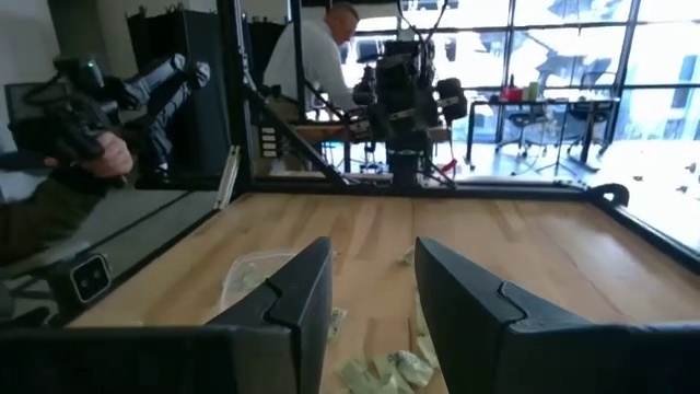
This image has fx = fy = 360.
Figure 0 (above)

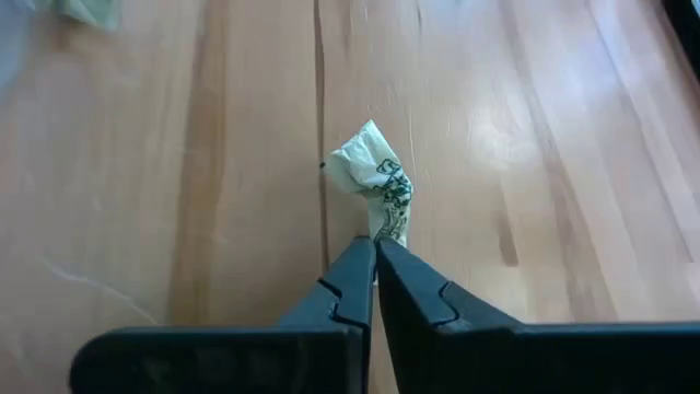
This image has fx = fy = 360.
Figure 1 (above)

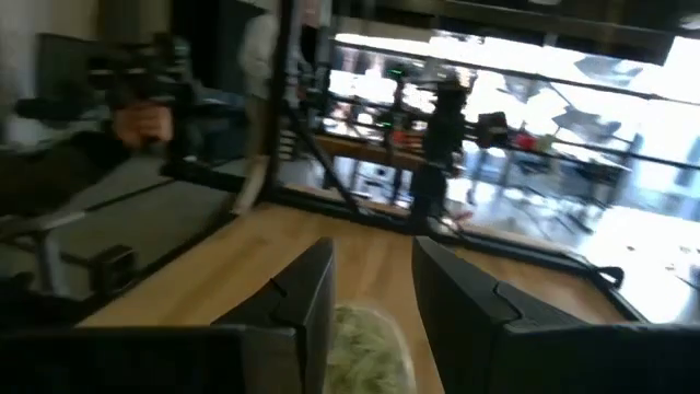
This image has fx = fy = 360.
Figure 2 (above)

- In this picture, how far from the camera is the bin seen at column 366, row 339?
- about 36.2 cm
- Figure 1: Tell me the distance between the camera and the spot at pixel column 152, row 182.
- about 10.1 cm
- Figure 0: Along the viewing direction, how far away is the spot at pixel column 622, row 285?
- about 42.9 cm
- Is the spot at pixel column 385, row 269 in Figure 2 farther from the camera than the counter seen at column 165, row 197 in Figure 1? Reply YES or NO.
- YES
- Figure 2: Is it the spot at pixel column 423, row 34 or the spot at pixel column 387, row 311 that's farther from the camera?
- the spot at pixel column 423, row 34
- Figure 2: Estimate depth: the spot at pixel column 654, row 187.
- about 385.4 cm
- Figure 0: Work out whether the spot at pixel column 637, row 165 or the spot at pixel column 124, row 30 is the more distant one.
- the spot at pixel column 637, row 165
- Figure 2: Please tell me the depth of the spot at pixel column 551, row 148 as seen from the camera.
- about 391.0 cm
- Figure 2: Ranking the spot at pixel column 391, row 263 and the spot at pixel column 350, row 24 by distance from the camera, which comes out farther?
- the spot at pixel column 350, row 24
